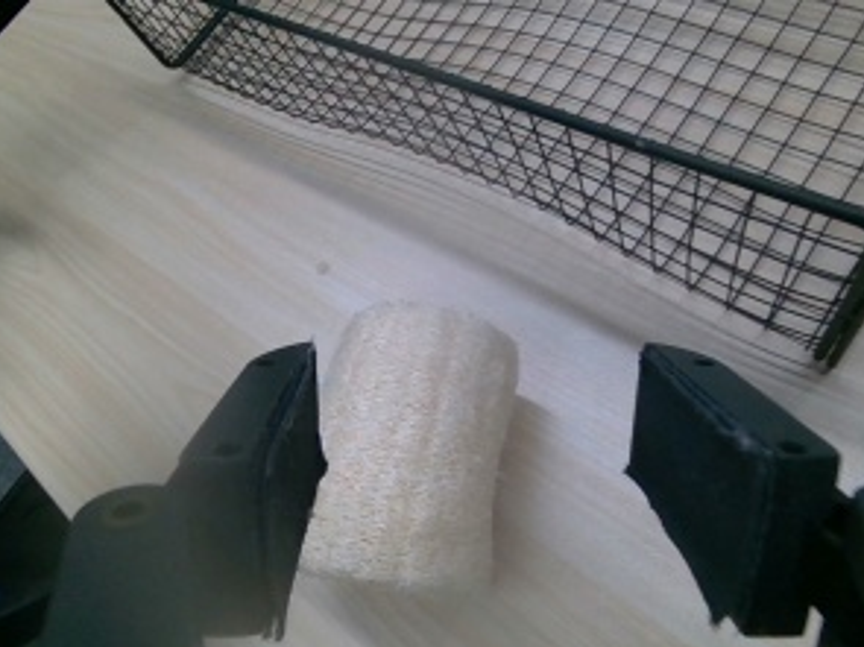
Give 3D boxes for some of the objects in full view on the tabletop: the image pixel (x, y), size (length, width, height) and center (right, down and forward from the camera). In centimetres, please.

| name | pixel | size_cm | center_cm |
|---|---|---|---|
| beige loofah sponge | [417, 399] | [7.6, 4.8, 6.4] | [0.0, 4.0, 19.1] |

